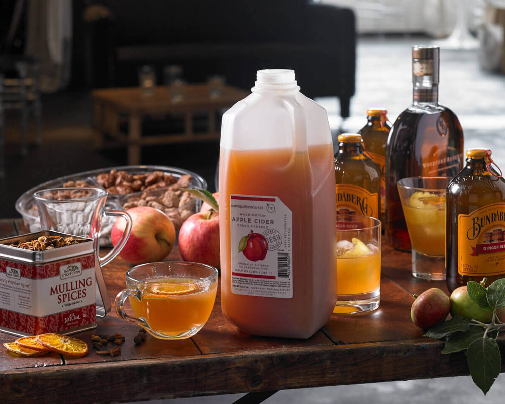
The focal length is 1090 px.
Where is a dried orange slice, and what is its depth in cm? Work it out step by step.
Position in the image: (63, 344)
Edges: (36, 337), (87, 351)
Apparent size = √((87 − 36)² + (351 − 337)²) = 53 px
Physical size ≈ 4.9 cm
Distance = focal length × physical size / apparent size = 1090 × 4.9 / 53 = 100.8 cm
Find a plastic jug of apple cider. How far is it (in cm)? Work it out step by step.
Position in the image: (277, 210)
Edges: (275, 69), (279, 336)
Apparent size = √((279 − 275)² + (336 − 69)²) = 267 px
Physical size ≈ 24.7 cm
Distance = focal length × physical size / apparent size = 1090 × 24.7 / 267 = 100.8 cm
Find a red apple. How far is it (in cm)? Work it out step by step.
Position in the image: (145, 235)
Edges: (112, 243), (174, 229)
Apparent size = √((174 − 112)² + (243 − 229)²) = 64 px
Physical size ≈ 7.4 cm
Distance = focal length × physical size / apparent size = 1090 × 7.4 / 64 = 126.0 cm
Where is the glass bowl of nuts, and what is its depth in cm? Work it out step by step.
Position in the image: (126, 193)
Edges: (15, 202), (206, 187)
Apparent size = √((206 − 15)² + (202 − 187)²) = 192 px
Physical size ≈ 26.9 cm
Distance = focal length × physical size / apparent size = 1090 × 26.9 / 192 = 152.7 cm
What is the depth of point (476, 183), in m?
1.08
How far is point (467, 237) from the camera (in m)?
1.09
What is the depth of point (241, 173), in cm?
101.0
